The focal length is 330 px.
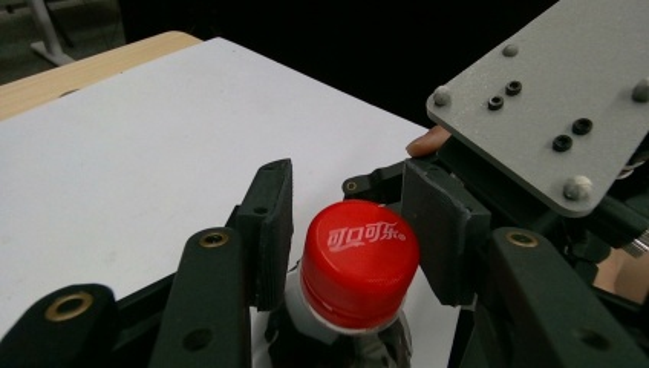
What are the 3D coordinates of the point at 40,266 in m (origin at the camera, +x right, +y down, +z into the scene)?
(-0.219, 0.063, 0.255)

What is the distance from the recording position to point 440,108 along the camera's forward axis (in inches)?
4.67

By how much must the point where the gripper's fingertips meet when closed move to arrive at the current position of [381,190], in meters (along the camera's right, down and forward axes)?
(0.019, 0.001, 0.057)

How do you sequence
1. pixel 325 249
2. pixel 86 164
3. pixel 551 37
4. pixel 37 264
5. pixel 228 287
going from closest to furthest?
1. pixel 228 287
2. pixel 325 249
3. pixel 551 37
4. pixel 37 264
5. pixel 86 164

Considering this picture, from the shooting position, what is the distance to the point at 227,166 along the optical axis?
367mm

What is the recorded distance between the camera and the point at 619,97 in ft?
0.332

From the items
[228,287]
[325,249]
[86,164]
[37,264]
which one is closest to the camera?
[228,287]

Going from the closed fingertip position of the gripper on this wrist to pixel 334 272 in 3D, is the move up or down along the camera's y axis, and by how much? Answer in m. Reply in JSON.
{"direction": "down", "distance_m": 0.019}

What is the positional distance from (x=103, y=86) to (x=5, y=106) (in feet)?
0.331

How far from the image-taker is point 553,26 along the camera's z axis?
119 millimetres

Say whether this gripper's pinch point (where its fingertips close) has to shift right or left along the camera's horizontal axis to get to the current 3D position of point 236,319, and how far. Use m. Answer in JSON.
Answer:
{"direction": "left", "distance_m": 0.024}

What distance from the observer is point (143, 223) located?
298 millimetres

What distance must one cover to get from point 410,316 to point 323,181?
0.553ft

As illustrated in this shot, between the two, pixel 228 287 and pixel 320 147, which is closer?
pixel 228 287

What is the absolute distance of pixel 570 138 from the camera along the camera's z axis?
0.099 m

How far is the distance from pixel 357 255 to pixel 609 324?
0.161 ft

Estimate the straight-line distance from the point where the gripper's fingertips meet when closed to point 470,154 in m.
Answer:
0.053

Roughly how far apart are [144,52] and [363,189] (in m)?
0.508

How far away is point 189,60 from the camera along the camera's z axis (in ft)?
1.631

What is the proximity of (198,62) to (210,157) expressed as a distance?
211mm

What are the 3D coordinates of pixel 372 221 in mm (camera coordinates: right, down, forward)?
(14, 10, 94)

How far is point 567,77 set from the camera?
0.109m

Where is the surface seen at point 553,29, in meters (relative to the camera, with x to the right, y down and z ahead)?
(0.082, -0.055, 0.118)

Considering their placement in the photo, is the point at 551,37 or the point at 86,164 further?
the point at 86,164

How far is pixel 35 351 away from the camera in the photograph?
1.87 inches

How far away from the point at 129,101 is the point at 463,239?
1.446 feet

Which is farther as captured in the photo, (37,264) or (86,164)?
(86,164)
